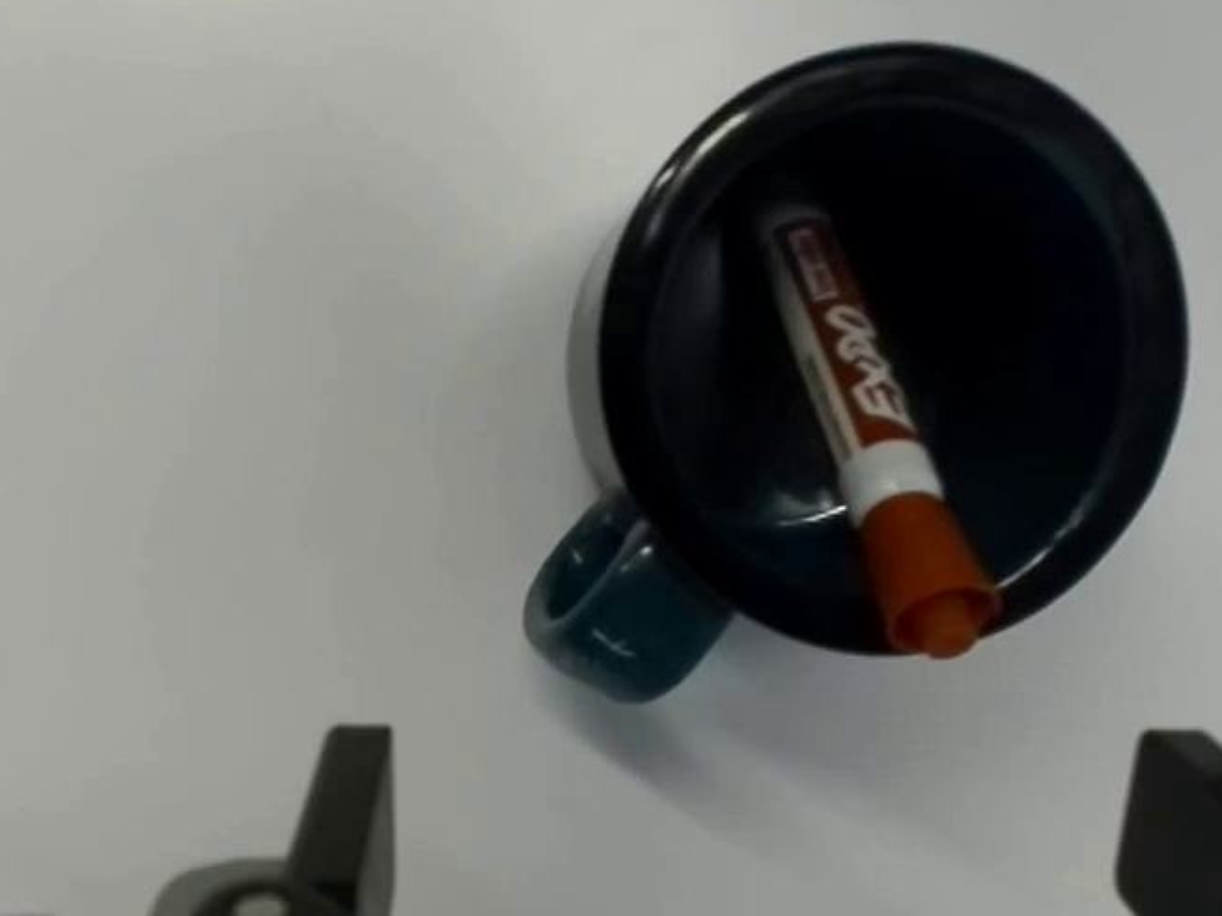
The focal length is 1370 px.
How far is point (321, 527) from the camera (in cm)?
32.5
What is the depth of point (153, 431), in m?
0.32
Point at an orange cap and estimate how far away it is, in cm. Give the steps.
Location: (939, 601)
Endpoints: (905, 492), (954, 655)
Size in pixels = √((954 − 905)² + (655 − 492)²) = 170 px
Actual size ≈ 3.0 cm
Distance = focal length × actual size ÷ size in pixels = 1370 × 3.0 ÷ 170 = 24.2 cm
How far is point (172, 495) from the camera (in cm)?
32.1
